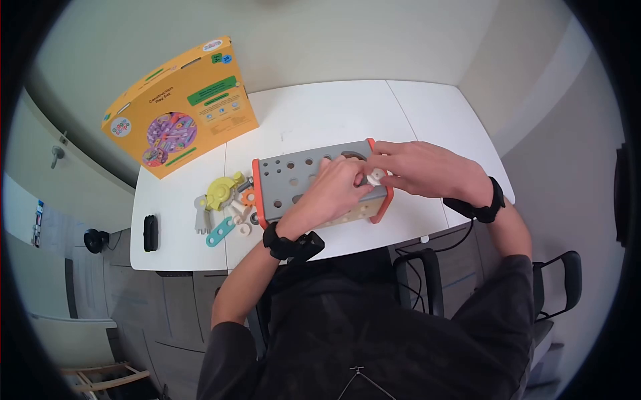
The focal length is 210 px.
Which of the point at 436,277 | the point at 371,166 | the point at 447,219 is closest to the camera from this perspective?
the point at 371,166

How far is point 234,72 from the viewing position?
396 mm

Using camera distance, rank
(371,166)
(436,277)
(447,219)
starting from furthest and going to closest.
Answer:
(447,219) → (436,277) → (371,166)

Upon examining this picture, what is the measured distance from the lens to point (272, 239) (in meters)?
0.285

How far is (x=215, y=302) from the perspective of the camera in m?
0.300

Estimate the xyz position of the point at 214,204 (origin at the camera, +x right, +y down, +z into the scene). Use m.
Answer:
(-0.269, 0.024, 0.491)

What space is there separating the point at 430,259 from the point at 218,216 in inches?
22.60

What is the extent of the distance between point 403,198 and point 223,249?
497 mm

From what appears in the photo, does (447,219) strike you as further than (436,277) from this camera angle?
Yes

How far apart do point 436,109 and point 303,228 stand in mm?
726

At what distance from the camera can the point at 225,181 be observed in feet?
1.670

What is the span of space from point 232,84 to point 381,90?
1.796 ft

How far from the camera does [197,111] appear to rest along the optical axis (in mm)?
439

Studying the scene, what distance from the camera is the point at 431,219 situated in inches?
20.04

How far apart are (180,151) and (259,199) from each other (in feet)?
1.257

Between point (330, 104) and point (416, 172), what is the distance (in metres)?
0.506

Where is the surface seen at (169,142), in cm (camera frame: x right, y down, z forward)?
(-42.8, -15.2, 46.5)

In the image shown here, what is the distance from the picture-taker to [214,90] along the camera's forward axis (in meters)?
0.414

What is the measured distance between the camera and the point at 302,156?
39.1 centimetres

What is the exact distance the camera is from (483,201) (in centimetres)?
20.4

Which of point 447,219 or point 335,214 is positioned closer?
point 335,214

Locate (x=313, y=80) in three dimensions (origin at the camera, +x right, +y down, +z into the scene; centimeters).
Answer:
(-1.3, -36.0, 57.2)
